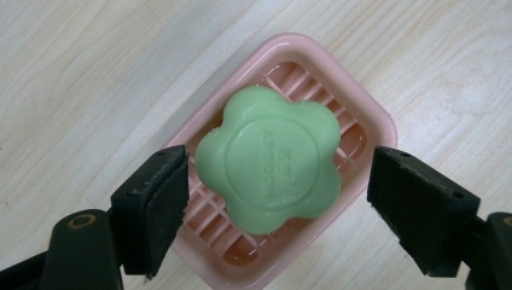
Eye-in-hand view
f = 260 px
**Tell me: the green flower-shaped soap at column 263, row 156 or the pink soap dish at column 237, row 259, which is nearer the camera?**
The green flower-shaped soap is closest.

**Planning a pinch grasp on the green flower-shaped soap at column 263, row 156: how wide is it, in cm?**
About 5.7cm, judging by the image.

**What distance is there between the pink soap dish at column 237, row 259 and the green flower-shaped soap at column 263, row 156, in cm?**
roughly 6.9cm

